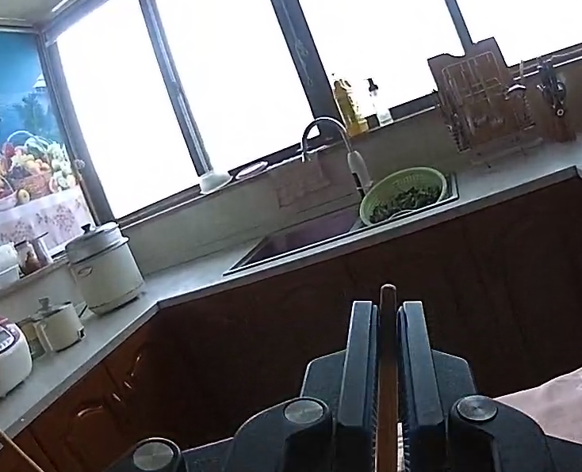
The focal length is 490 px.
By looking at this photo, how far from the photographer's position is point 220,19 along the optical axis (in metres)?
1.967

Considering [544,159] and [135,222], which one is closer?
[544,159]

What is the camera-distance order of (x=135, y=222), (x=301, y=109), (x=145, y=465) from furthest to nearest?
1. (x=135, y=222)
2. (x=301, y=109)
3. (x=145, y=465)

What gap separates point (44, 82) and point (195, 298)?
1.510 metres

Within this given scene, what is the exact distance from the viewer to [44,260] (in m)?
1.851

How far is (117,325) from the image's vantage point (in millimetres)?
1473

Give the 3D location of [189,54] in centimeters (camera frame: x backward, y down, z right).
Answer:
(-205.3, -79.5, -47.6)

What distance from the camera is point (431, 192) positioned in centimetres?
153.8

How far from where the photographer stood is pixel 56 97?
227.1 cm

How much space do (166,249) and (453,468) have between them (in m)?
2.241

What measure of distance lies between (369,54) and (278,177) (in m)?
0.614

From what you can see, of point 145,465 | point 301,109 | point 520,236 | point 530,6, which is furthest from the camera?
point 301,109

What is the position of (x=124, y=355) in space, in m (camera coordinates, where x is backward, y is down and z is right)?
(-1.383, 0.360, -0.510)

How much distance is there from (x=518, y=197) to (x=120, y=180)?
184.5 centimetres

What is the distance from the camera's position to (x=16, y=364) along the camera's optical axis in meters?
1.173

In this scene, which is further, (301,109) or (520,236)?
(301,109)

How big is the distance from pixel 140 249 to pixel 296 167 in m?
0.889

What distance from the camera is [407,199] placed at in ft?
5.171

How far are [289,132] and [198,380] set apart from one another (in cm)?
105.7

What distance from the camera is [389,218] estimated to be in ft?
4.610

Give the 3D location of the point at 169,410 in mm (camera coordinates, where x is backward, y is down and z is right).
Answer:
(-1469, 559, -405)

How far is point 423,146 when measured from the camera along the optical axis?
176.9 cm

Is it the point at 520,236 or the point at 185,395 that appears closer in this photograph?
the point at 520,236
